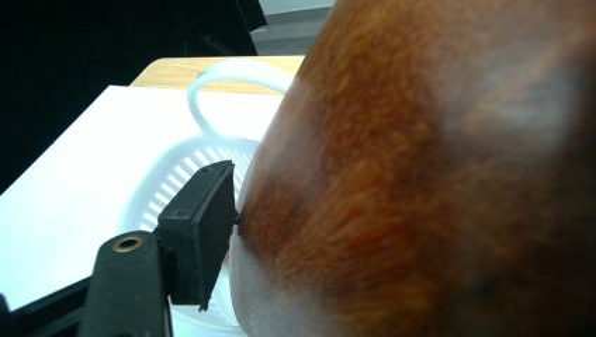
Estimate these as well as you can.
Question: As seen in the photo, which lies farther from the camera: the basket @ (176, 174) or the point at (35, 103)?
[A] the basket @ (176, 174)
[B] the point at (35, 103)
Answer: B

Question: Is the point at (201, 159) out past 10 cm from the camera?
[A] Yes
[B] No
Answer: A

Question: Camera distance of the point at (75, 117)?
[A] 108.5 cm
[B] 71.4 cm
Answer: A

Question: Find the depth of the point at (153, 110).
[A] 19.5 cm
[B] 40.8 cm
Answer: B

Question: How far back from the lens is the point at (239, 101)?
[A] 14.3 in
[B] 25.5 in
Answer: A

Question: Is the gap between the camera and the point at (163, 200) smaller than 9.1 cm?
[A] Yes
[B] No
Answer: B

